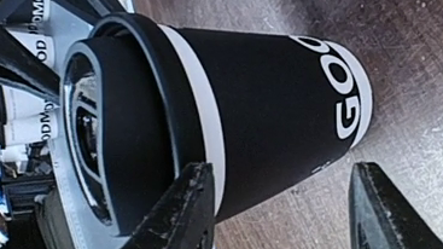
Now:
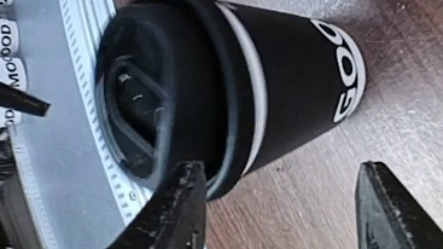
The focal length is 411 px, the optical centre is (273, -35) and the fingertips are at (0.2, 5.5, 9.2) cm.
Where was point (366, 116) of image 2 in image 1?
[385, 134]
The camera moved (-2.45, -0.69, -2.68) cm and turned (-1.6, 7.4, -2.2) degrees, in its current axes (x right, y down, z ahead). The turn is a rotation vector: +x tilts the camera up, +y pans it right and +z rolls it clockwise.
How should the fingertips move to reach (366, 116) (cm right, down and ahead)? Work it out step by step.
Match in image 1: (385, 134)
Lens distortion: large, but it mostly cancels out here
With the camera's turn undone = (385, 134) rotated by (1.6, -7.4, 2.2) degrees = (323, 120)
Parallax in x = 323 − 366 = -43 px
Pixels from centre = 323 − 273 = 50 px
Depth = (focal length × move right − pixels from centre × move ahead) ÷ parallax = (411 × (-2.45) − 50 × (-2.68)) ÷ (-43) = (-1006.95 − (-134)) ÷ (-43) = -872.95 ÷ (-43) = 20.3 cm
Right of the camera ≈ 4.9 cm
Down from the camera ≈ 8.0 cm
From the fingertips = (right, down, depth) − fingertips = (4.9, 8.0, 20.3) − (0.2, 5.5, 9.2) = (4.7, 2.5, 11.1) cm
Is that point where the fingertips would close? no
